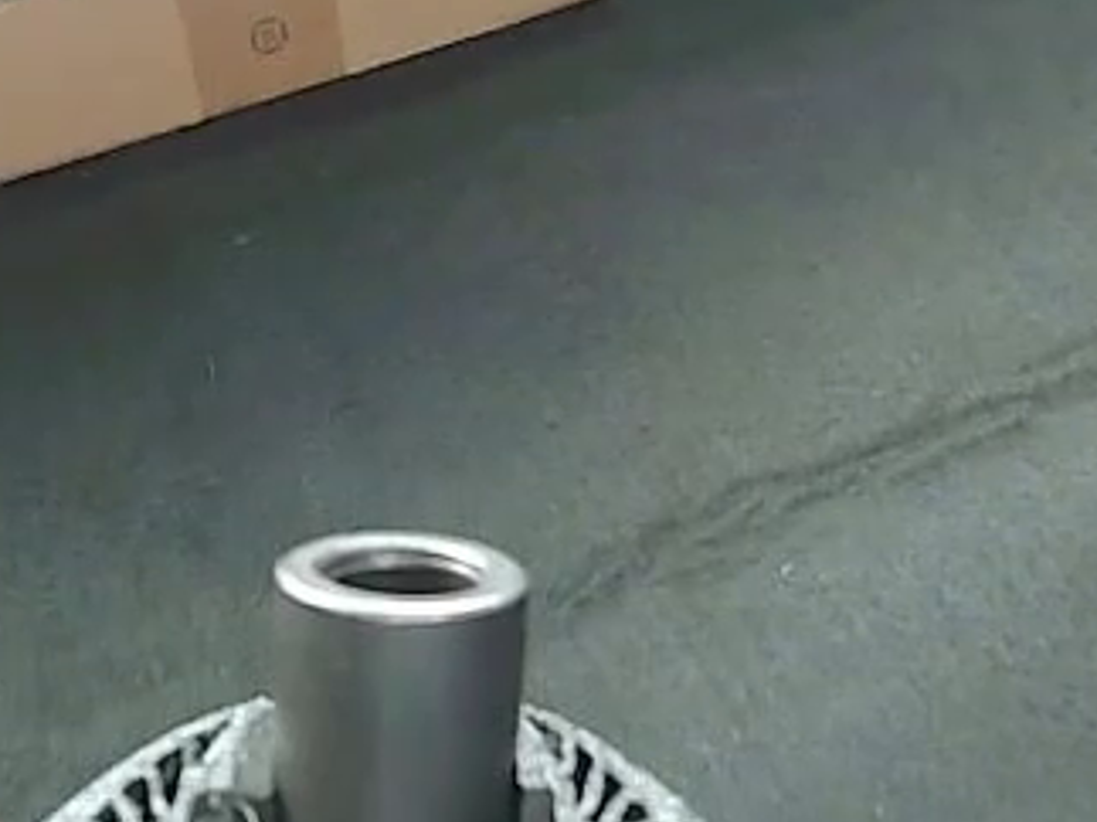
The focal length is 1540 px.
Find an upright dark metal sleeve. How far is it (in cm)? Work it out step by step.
Position in the image: (399, 789)
Opposite edges: (281, 788), (519, 790)
Size in pixels = √((519 − 281)² + (790 − 788)²) = 238 px
True size ≈ 1.9 cm
Distance = focal length × true size / size in pixels = 1540 × 1.9 / 238 = 12.3 cm
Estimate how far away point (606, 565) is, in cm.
31.5
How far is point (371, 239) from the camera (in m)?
0.390
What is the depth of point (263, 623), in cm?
31.7
